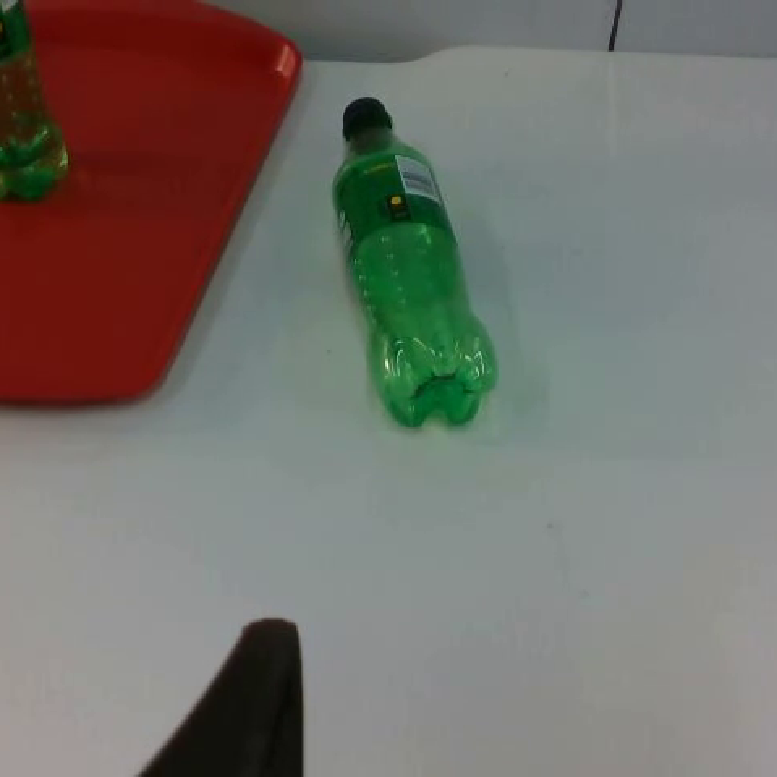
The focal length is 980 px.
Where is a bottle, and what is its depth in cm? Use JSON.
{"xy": [431, 352], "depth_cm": 46.6}
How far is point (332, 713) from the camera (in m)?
0.402
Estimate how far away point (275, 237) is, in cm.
59.3
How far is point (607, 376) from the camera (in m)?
0.514
